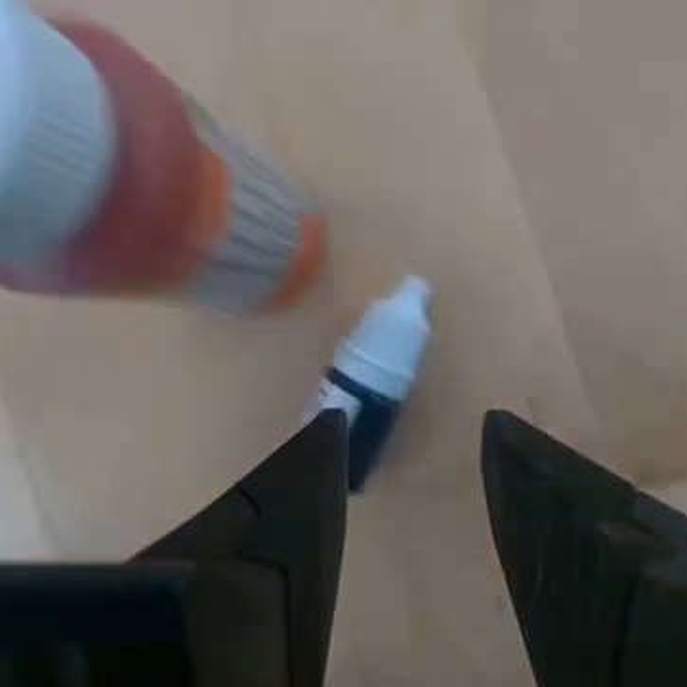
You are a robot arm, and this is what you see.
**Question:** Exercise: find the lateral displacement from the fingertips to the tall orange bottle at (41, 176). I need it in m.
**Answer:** 0.044 m left

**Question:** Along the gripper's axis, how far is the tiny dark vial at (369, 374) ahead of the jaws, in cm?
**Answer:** about 2.4 cm

